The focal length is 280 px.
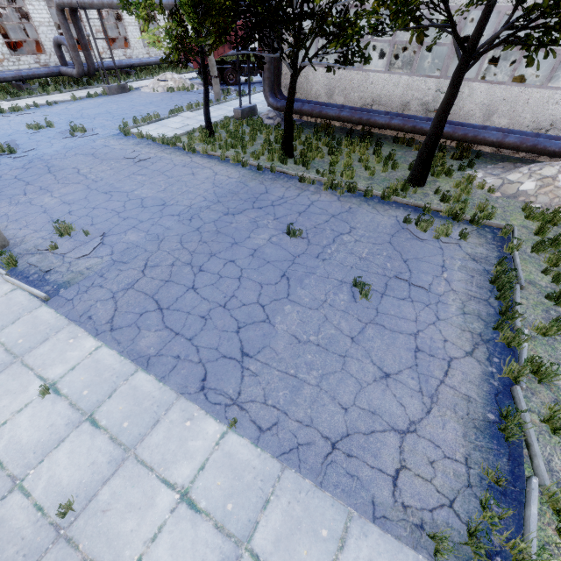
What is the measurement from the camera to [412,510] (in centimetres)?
366

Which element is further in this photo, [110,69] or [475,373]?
[110,69]

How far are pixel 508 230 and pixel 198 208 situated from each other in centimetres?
949

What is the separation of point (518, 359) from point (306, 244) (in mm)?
5219

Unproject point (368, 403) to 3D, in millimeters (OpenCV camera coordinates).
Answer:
(1465, 2048, 4664)

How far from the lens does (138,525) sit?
3490 millimetres

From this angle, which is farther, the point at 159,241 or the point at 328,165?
the point at 328,165

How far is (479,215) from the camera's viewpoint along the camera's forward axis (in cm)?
862

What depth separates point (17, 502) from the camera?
143 inches

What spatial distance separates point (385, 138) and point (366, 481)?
52.5ft

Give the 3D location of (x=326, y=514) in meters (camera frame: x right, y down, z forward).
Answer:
(0.59, 3.01, 3.61)

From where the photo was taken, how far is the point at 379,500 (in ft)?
12.2

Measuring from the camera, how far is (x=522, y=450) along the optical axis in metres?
4.21

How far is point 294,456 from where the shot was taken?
408cm

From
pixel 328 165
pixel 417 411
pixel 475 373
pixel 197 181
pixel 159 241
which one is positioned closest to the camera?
pixel 417 411

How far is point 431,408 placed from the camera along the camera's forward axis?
4625 millimetres

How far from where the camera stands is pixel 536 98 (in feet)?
39.8

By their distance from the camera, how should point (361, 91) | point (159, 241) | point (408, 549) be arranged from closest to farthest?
point (408, 549), point (159, 241), point (361, 91)

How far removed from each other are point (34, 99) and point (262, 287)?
25.3 metres

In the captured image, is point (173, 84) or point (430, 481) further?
point (173, 84)

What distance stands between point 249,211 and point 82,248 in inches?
189

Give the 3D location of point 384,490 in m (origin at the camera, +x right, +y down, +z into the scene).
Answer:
(1.41, 2.85, 3.81)

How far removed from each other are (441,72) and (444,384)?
589 inches
